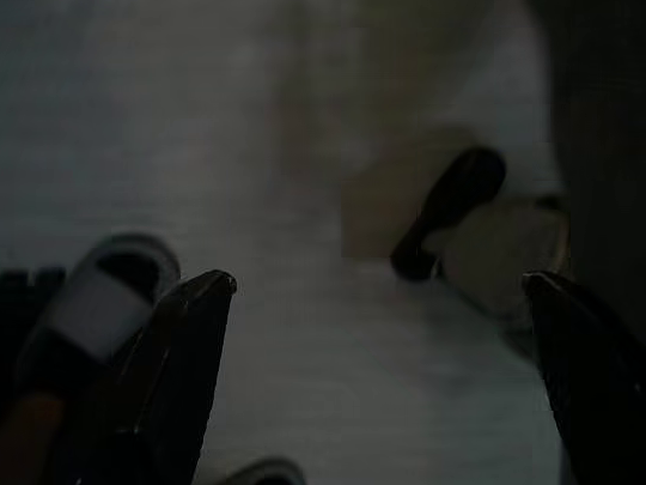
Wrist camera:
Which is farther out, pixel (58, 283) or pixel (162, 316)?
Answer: pixel (58, 283)
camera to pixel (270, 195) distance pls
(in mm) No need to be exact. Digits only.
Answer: 594
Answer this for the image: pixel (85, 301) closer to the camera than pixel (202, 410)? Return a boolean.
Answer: false
